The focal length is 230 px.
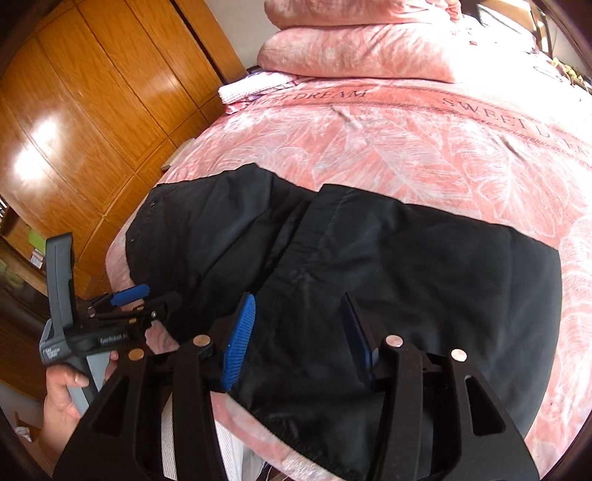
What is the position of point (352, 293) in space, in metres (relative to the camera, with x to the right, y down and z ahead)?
(0.040, 0.036, 0.157)

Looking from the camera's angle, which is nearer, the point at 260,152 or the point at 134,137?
the point at 260,152

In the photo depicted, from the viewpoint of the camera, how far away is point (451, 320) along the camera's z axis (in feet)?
0.400

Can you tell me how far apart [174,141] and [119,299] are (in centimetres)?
169.1

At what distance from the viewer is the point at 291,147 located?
0.376 metres

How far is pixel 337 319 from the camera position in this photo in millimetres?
153

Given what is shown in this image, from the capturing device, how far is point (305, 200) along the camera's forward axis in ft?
0.786

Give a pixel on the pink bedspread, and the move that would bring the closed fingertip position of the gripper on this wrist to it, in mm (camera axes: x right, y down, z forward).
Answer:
(425,148), offset (176, -168, 130)

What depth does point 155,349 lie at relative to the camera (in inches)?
9.55

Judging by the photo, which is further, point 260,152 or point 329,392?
point 260,152

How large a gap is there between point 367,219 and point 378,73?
0.510 meters

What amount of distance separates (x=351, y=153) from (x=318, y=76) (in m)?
0.447

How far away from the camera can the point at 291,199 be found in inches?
9.82

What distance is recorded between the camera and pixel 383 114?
1.122 feet

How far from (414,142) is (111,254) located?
2.405ft

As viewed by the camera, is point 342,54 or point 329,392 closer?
point 329,392

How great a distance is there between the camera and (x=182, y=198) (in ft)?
1.069

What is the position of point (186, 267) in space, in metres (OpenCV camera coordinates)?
(-0.129, 0.029, 0.240)
